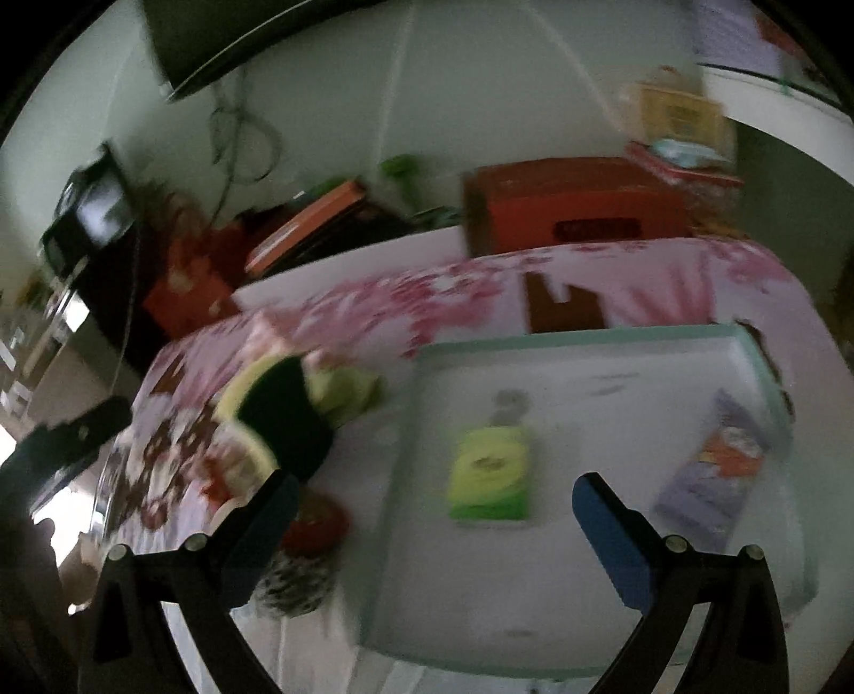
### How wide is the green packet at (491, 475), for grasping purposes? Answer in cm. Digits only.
4.8

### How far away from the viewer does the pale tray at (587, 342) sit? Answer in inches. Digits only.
9.6

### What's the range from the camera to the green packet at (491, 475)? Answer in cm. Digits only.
19.0

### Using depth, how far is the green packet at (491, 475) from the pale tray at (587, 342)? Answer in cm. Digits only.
13.6

